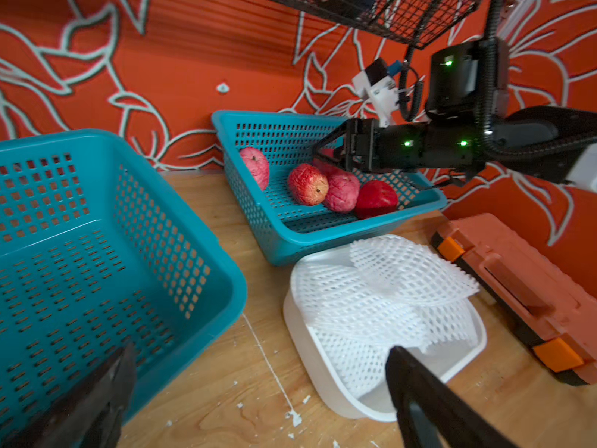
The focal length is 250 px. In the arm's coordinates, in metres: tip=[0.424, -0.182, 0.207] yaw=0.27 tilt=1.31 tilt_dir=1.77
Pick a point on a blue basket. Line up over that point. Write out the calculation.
Blue basket: at (60, 258)
Spot straight below the gripper: (205, 445)
Error right in the image: about -0.188 m
Error up in the image: about 0.143 m
Image right, in the arm's axes = (cos(yaw), sin(yaw)) = (cos(0.27), sin(0.27)) = (0.964, 0.267)
Image up, in the arm's axes = (-sin(yaw), cos(yaw)) = (-0.267, 0.964)
Move = error right * image right + error up * image up = -0.188 * (0.964, 0.267) + 0.143 * (-0.267, 0.964) = (-0.219, 0.088) m
New position = tip + move = (0.424, -0.182) + (-0.219, 0.088) = (0.205, -0.094) m
Distance to move = sqrt((-0.219)^2 + 0.088^2) = 0.236 m
Already lined up (within 0.02 m)? 0.236 >= 0.02, so no
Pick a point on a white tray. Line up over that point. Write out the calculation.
White tray: at (448, 357)
Spot straight below the gripper: (205, 445)
Error right in the image: about 0.248 m
Error up in the image: about 0.070 m
Image right, in the arm's axes = (cos(yaw), sin(yaw)) = (cos(0.27), sin(0.27)) = (0.964, 0.267)
Image up, in the arm's axes = (-sin(yaw), cos(yaw)) = (-0.267, 0.964)
Move = error right * image right + error up * image up = 0.248 * (0.964, 0.267) + 0.070 * (-0.267, 0.964) = (0.220, 0.134) m
New position = tip + move = (0.424, -0.182) + (0.220, 0.134) = (0.644, -0.048) m
Distance to move = sqrt(0.220^2 + 0.134^2) = 0.258 m
Already lined up (within 0.02 m)? 0.258 >= 0.02, so no
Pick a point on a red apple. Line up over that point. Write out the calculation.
Red apple: at (306, 179)
Spot straight below the gripper: (205, 445)
Error right in the image: about 0.113 m
Error up in the image: about 0.325 m
Image right, in the arm's axes = (cos(yaw), sin(yaw)) = (cos(0.27), sin(0.27)) = (0.964, 0.267)
Image up, in the arm's axes = (-sin(yaw), cos(yaw)) = (-0.267, 0.964)
Move = error right * image right + error up * image up = 0.113 * (0.964, 0.267) + 0.325 * (-0.267, 0.964) = (0.022, 0.343) m
New position = tip + move = (0.424, -0.182) + (0.022, 0.343) = (0.446, 0.161) m
Distance to move = sqrt(0.022^2 + 0.343^2) = 0.344 m
Already lined up (within 0.02 m)? 0.344 >= 0.02, so no
